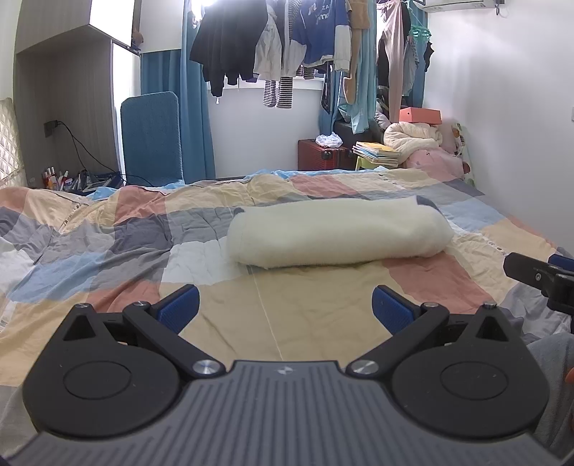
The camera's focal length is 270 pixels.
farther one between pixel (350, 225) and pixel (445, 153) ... pixel (445, 153)
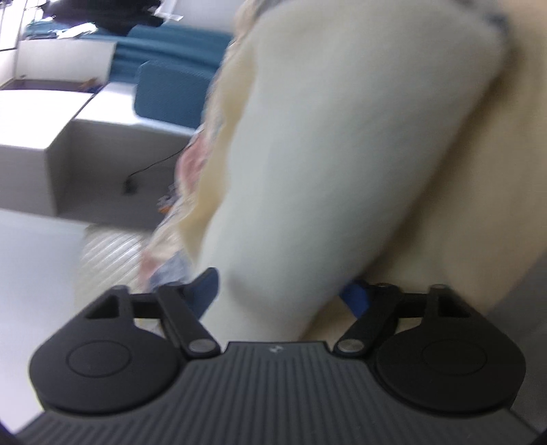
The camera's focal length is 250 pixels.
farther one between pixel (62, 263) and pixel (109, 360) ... pixel (62, 263)
